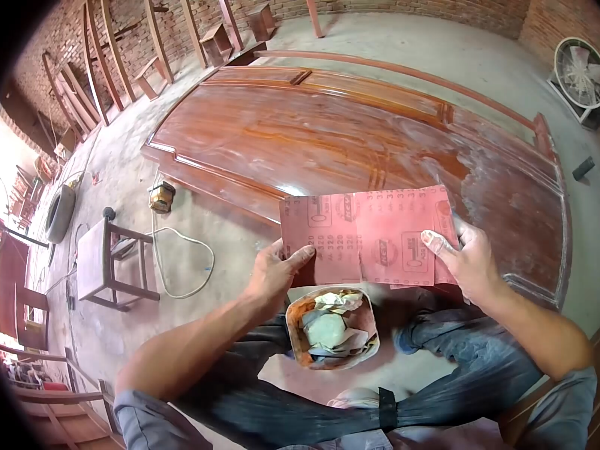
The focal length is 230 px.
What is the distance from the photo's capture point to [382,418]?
264 millimetres

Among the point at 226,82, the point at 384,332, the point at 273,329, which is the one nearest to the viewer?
the point at 273,329

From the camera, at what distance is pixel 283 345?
22.16 inches

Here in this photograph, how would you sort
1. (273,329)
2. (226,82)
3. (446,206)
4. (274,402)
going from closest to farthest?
1. (446,206)
2. (274,402)
3. (273,329)
4. (226,82)

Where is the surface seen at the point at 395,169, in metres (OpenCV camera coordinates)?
(0.246, -0.146, 0.555)

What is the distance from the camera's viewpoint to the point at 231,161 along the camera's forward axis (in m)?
0.675

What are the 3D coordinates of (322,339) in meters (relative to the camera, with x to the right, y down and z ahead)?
(0.055, 0.316, 0.581)

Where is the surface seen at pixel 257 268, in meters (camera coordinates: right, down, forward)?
(-0.061, 0.060, 0.315)

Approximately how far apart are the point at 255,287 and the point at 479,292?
28.3 centimetres

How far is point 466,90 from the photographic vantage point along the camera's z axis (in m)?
0.743

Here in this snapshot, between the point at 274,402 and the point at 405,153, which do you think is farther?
the point at 405,153

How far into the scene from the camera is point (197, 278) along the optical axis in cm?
82.2

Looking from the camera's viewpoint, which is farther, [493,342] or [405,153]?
[405,153]

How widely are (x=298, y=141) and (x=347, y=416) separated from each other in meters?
0.683

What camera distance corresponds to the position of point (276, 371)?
0.655 m

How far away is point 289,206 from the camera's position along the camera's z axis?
14.15 inches

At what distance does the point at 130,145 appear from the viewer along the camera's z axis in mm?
1235

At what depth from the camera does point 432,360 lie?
54.0 centimetres

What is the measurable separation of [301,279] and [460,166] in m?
0.545

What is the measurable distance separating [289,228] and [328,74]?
0.766 m

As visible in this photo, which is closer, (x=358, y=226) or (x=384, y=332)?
(x=358, y=226)

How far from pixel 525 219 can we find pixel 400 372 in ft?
1.987

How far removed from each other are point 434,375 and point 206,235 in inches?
38.28
